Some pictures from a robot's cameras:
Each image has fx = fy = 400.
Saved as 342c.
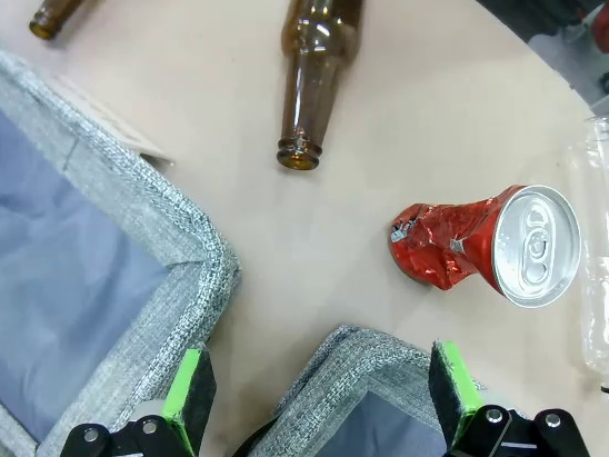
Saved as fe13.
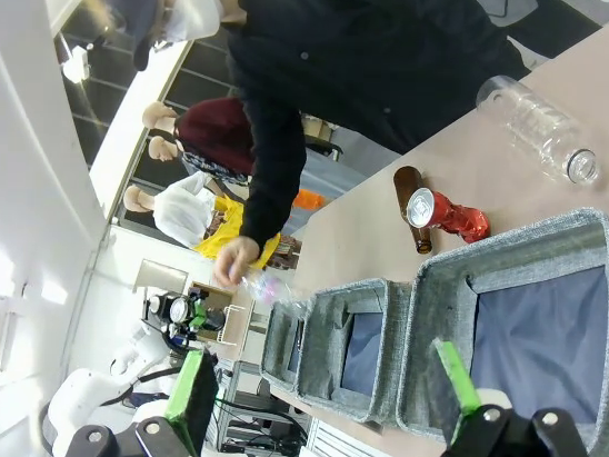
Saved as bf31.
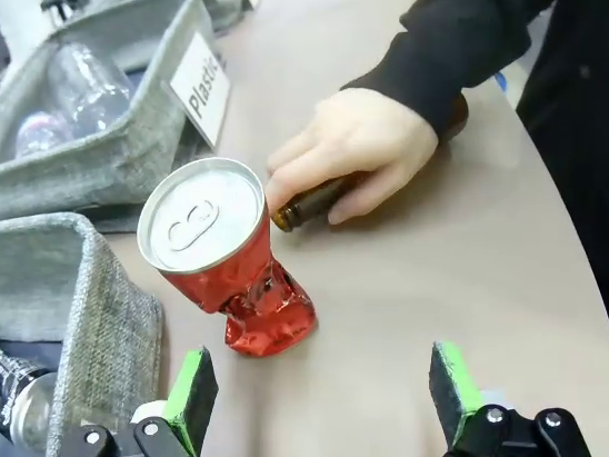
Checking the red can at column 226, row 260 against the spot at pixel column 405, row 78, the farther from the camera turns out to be the spot at pixel column 405, row 78.
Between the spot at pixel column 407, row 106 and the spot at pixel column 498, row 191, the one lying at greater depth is the spot at pixel column 498, row 191.
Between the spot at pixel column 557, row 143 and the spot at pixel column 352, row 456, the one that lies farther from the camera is the spot at pixel column 557, row 143.
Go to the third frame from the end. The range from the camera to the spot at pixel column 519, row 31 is 32.1 centimetres.
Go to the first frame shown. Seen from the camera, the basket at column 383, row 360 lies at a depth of 15.9 centimetres.
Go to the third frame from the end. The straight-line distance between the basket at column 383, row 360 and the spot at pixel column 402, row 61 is 23.4 centimetres.
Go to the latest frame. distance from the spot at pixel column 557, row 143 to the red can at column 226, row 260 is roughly 32.7 centimetres
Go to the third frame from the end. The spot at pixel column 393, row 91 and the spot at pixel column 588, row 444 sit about 34.8 centimetres from each other.
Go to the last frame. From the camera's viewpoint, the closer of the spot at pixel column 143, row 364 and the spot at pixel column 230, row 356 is the spot at pixel column 143, row 364.
